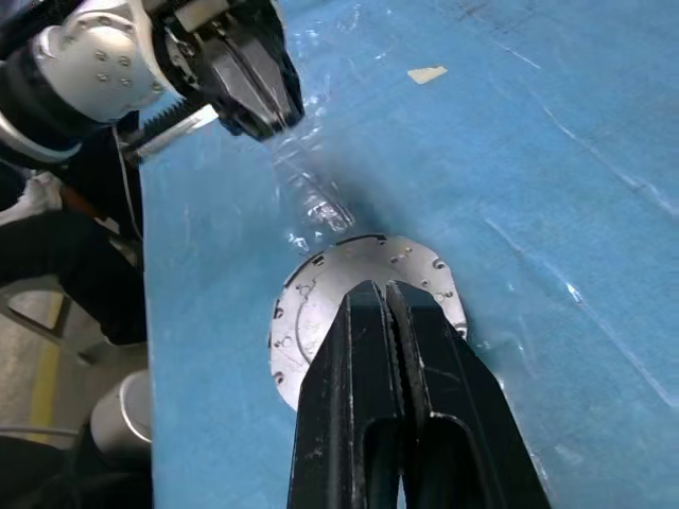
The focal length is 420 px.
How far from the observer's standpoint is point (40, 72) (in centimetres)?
20.9

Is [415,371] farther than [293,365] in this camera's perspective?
No

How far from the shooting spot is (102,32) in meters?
0.200

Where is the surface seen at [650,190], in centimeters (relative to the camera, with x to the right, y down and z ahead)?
(15.7, -3.2, 20.5)

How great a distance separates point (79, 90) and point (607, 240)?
27.6 cm

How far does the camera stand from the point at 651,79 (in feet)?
0.794

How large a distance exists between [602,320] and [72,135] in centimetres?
29.0

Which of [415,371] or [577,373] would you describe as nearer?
[415,371]

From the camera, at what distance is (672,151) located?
21.3 cm

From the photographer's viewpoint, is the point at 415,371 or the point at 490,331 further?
the point at 490,331

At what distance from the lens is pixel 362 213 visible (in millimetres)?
268

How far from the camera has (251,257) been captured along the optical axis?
281mm

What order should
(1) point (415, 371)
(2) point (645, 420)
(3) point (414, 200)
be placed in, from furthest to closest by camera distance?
(3) point (414, 200) > (2) point (645, 420) > (1) point (415, 371)

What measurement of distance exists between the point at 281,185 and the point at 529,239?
176 millimetres

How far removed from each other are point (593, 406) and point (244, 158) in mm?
292

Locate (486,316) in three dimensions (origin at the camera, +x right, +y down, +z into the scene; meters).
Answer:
(0.073, 0.029, 0.200)

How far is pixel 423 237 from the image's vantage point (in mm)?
240

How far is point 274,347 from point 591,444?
0.469ft

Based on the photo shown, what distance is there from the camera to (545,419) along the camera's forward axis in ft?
0.549

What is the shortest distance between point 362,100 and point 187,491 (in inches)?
11.40

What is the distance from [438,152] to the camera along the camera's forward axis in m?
0.272

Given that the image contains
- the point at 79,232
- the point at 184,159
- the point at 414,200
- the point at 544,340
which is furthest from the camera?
the point at 79,232

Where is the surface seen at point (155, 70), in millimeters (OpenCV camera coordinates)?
(-73, -75, 168)
